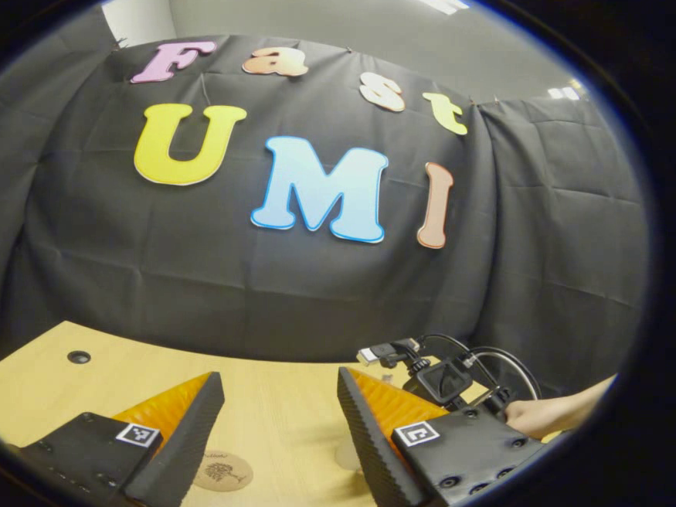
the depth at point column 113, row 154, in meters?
roughly 0.485 m

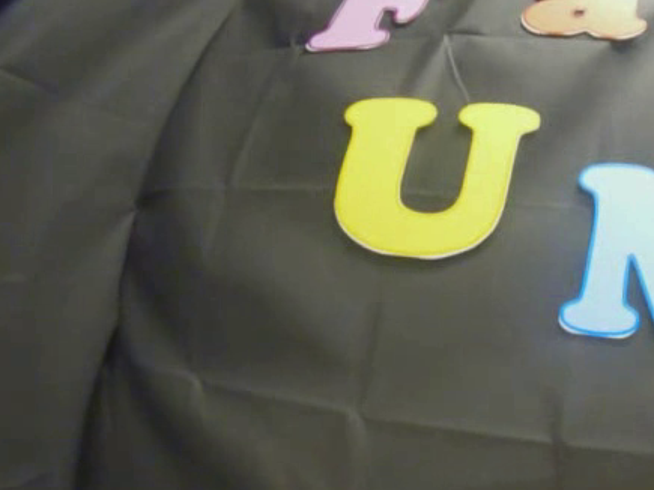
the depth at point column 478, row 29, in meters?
roughly 0.898 m

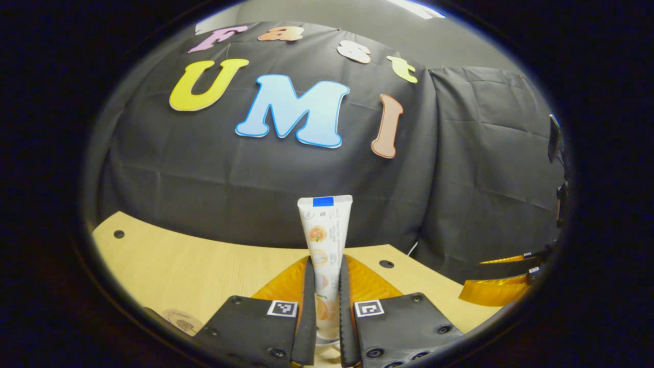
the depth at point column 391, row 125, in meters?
roughly 0.720 m

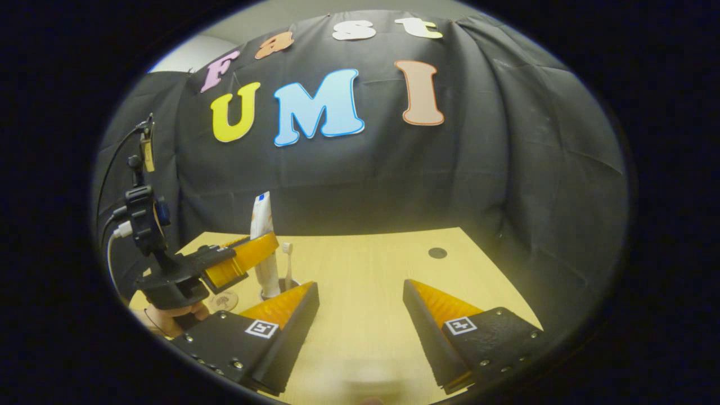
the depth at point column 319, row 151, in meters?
roughly 0.564 m

